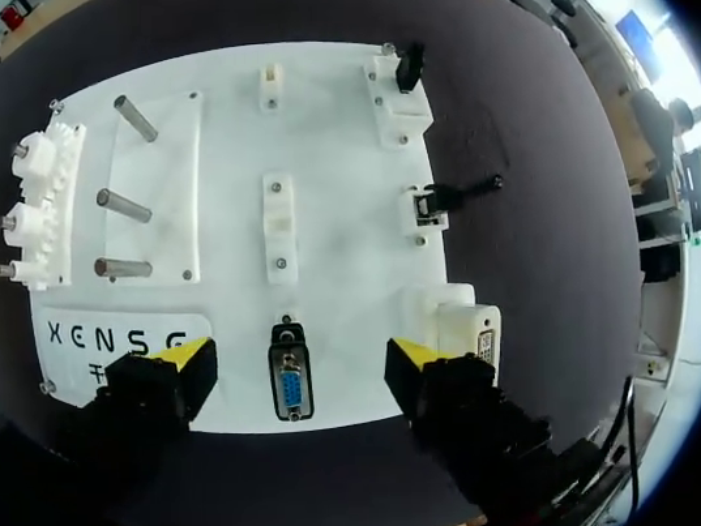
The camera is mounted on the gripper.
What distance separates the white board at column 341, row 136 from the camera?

0.150 m.

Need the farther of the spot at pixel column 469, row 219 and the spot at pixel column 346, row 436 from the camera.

The spot at pixel column 469, row 219.

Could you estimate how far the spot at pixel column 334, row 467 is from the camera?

0.148 m.

